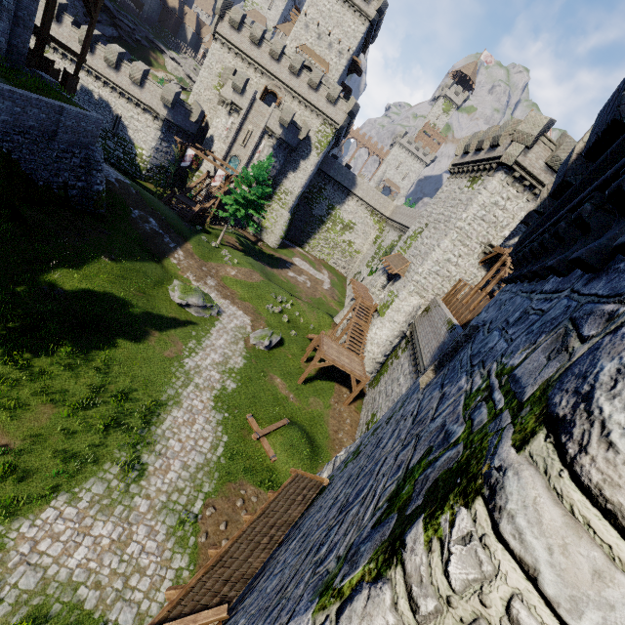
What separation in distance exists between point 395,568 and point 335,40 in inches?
2565

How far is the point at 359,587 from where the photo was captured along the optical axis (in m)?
1.93

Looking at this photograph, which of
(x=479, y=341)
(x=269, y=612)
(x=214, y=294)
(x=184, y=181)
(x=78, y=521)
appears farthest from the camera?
(x=184, y=181)

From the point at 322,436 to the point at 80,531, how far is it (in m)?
12.9

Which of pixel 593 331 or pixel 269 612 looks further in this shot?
pixel 269 612

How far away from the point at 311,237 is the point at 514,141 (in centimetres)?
3923

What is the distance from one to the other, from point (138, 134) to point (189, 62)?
43.3 metres

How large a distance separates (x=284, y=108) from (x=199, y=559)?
148 feet

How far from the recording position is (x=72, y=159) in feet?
65.2

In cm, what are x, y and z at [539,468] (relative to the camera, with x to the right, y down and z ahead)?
(101, 69, 139)

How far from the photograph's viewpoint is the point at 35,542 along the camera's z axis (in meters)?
9.00

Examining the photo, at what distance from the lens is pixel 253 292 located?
3119cm

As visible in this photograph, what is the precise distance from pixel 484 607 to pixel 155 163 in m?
49.4

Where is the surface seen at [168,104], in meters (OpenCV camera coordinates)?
(-16.97, -24.56, 36.81)

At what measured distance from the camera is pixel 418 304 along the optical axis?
83.4 ft

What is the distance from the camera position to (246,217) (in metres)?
34.8

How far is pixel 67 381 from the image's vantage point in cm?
1340

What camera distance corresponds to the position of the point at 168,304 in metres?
22.1

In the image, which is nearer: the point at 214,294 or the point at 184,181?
the point at 214,294

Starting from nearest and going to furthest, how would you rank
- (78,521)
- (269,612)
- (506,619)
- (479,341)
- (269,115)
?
1. (506,619)
2. (269,612)
3. (479,341)
4. (78,521)
5. (269,115)

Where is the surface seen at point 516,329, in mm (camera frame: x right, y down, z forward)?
(2300, 193, 3529)

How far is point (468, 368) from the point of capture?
4191 mm

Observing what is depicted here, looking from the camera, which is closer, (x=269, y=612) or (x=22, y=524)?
(x=269, y=612)
